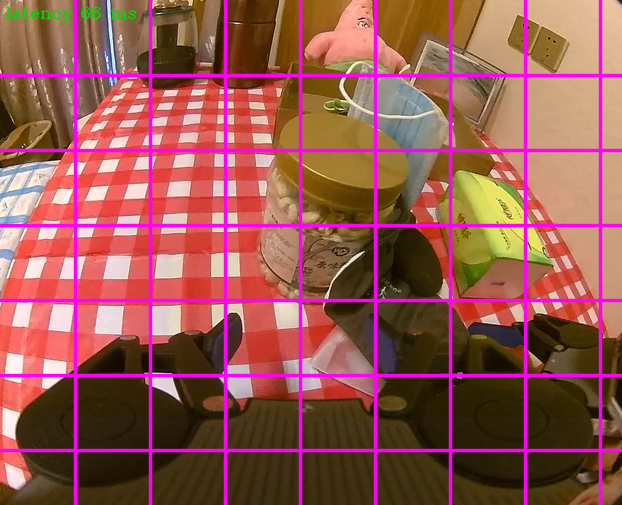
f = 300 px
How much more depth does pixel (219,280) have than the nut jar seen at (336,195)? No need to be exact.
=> About 3 inches.
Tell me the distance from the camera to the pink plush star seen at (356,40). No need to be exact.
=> It's roughly 18 inches from the lens.
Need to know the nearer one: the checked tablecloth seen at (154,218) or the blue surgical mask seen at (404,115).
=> I'd say the blue surgical mask.
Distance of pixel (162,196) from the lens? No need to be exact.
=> Looks like 12 inches.
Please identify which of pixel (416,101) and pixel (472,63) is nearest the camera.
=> Pixel (416,101), I think.
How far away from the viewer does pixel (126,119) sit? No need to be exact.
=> Around 15 inches.
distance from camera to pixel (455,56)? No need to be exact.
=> That's 20 inches.
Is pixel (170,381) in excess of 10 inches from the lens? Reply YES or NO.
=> NO
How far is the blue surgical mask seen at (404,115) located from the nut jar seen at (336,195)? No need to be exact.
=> That's roughly 3 inches.
